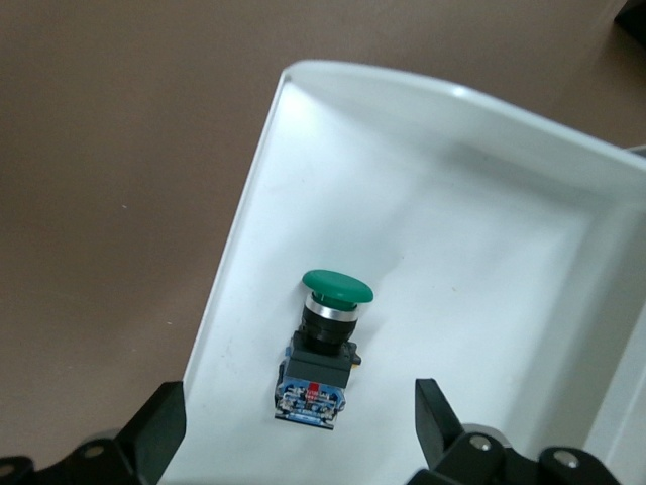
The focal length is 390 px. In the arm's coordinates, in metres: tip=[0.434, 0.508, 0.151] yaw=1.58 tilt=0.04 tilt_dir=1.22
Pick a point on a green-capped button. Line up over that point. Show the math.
Green-capped button: pixel (325, 343)
Spot straight below the gripper: (300, 349)
Offset right in the image: about 0.013 m
Offset up in the image: about 0.003 m
Image right, in the arm's axes = (cos(yaw), sin(yaw)) = (cos(1.58), sin(1.58)) = (-0.009, 1.000)
Image up, in the arm's axes = (-sin(yaw), cos(yaw)) = (-1.000, -0.009)
Move = offset right * image right + offset up * image up = 0.013 * (-0.009, 1.000) + 0.003 * (-1.000, -0.009) = (-0.003, 0.013) m
Goal = tip + move = (0.434, 0.508) + (-0.003, 0.013) = (0.431, 0.521) m
Distance to move = sqrt((-0.003)^2 + 0.013^2) = 0.013 m
Lined up to begin with (within 0.02 m)? 0.013 < 0.02, so yes
